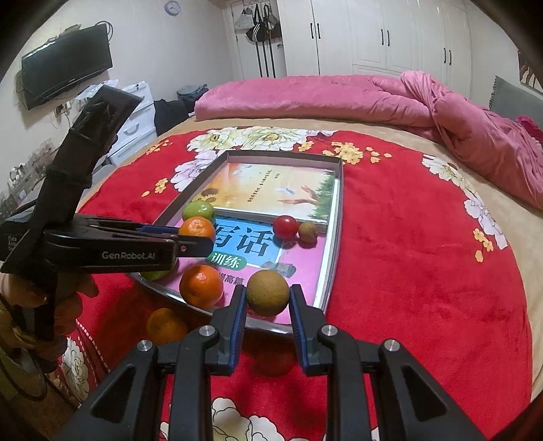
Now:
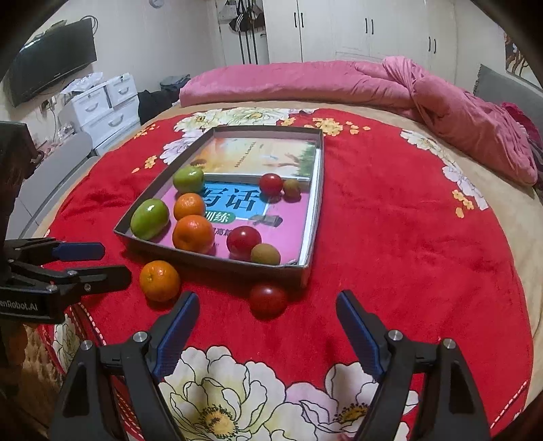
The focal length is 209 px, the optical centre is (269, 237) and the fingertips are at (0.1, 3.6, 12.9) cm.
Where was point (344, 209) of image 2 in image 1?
[362, 256]
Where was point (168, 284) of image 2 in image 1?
[175, 335]
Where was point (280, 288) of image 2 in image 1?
[289, 351]
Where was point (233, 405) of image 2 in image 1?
out of view
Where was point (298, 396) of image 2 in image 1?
out of view
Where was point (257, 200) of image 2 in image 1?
[270, 243]
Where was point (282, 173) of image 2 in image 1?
[298, 213]
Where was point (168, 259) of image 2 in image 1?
[175, 310]
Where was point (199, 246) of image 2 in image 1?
[206, 300]
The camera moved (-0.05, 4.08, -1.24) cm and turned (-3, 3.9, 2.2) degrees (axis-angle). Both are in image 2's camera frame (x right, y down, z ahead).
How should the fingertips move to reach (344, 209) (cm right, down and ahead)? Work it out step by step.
Match in image 1: (362, 256)
Lens distortion: too large to triangulate
Depth ≈ 23.3 cm
Right of the camera ≈ 8.9 cm
Down from the camera ≈ -3.3 cm
From the fingertips = (right, down, depth) - fingertips = (8.9, -3.3, 23.3) - (0.1, 3.6, 12.9) = (8.8, -6.9, 10.4) cm
Between the fingers? no
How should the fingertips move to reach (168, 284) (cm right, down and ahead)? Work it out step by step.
Match in image 1: (175, 335)
Lens distortion: too large to triangulate
Depth ≈ 17.1 cm
Right of the camera ≈ -9.2 cm
Down from the camera ≈ 4.3 cm
From the fingertips = (right, down, depth) - fingertips = (-9.2, 4.3, 17.1) - (0.1, 3.6, 12.9) = (-9.3, 0.7, 4.2) cm
Between the fingers? no
